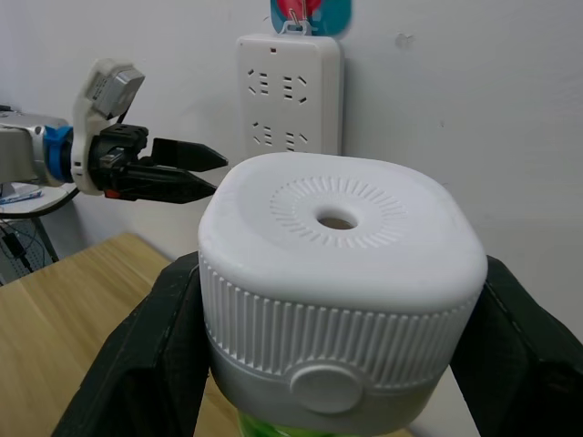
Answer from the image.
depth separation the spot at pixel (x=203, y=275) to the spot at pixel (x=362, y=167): 2.9 centimeters
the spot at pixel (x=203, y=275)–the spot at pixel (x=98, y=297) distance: 60.8 centimeters
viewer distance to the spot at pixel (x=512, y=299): 6.8 centimeters
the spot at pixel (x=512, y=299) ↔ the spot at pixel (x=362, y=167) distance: 4.7 centimeters
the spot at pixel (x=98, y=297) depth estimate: 58.2 centimeters
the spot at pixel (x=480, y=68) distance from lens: 21.8 centimeters
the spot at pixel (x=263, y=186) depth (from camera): 8.4 centimeters
